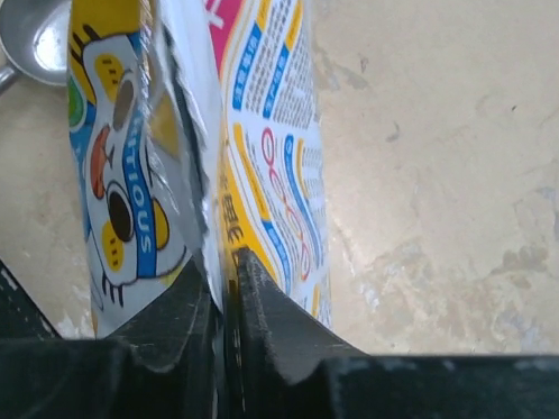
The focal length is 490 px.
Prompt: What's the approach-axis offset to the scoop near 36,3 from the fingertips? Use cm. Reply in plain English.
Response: Projected onto the approach axis, the distance from the fingertips to the scoop near 36,3 comes to 26.4 cm.

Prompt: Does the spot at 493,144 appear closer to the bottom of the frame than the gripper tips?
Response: No.

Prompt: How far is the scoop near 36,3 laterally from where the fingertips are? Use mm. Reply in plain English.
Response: Measured sideways from the fingers, the position of the scoop near 36,3 is 140 mm to the left.

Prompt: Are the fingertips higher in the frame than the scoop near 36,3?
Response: No.

